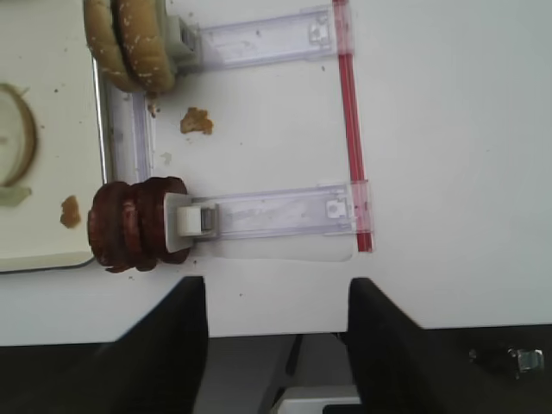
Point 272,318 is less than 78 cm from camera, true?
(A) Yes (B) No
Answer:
A
